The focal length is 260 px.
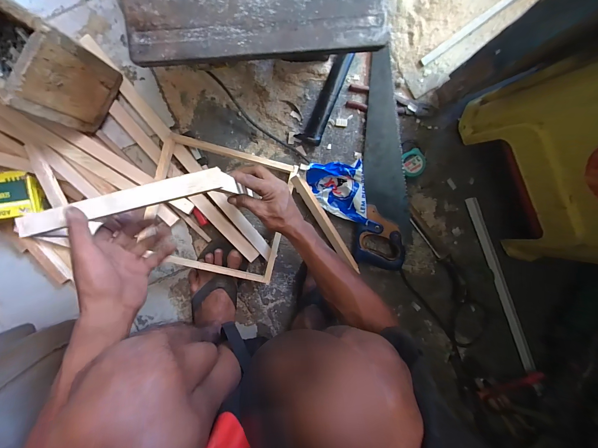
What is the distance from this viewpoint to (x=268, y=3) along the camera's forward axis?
32.8cm

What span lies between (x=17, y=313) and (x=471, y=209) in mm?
1093

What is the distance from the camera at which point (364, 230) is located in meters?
0.57

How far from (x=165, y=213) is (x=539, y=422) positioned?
3.400ft

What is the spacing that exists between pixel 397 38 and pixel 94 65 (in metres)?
0.58

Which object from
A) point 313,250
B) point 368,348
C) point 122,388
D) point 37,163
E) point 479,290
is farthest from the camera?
point 479,290

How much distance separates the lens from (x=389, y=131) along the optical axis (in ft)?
1.81

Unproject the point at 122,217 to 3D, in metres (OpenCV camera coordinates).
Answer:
(-0.252, -0.010, 0.377)

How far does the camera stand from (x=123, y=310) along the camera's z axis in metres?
0.32

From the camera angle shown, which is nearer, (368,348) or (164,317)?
(368,348)

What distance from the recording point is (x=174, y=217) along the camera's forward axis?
1.881 ft

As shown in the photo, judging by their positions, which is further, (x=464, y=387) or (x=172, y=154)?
(x=464, y=387)

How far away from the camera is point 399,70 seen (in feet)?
1.79

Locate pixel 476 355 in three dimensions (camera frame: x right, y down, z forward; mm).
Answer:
(433, 320, 639)

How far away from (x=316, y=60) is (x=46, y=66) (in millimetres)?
458

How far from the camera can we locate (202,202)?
22.26 inches

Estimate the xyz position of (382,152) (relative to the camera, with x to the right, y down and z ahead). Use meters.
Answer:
(0.177, -0.152, 0.559)

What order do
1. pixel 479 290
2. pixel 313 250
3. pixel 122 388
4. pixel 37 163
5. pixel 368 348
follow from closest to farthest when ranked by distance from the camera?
1. pixel 122 388
2. pixel 368 348
3. pixel 313 250
4. pixel 37 163
5. pixel 479 290

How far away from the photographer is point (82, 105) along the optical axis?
1.597 feet

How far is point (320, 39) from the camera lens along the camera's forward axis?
33.2 centimetres

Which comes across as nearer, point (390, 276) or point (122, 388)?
point (122, 388)

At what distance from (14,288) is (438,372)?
1.04 meters

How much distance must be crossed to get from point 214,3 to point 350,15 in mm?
172
